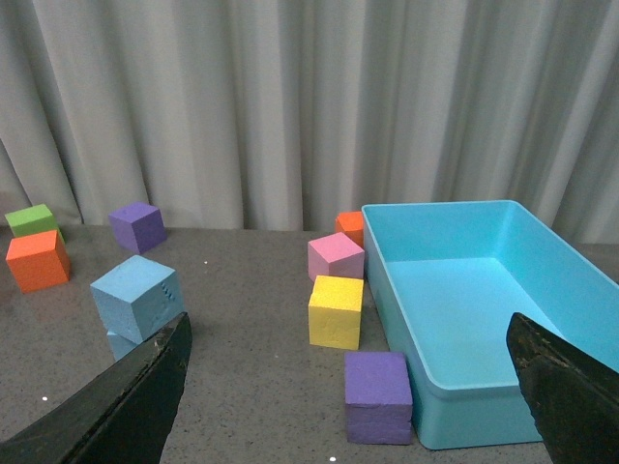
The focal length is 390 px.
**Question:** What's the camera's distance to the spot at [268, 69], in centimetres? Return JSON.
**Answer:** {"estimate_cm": 57.5}

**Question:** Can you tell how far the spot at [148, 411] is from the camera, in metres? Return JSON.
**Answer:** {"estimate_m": 0.078}

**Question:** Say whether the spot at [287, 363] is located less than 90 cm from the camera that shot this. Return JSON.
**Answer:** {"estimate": true}

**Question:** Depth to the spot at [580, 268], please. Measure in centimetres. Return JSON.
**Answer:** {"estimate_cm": 44.0}

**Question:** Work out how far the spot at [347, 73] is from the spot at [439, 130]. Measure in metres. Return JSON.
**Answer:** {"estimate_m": 0.172}

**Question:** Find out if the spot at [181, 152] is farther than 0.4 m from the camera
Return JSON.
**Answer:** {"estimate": true}

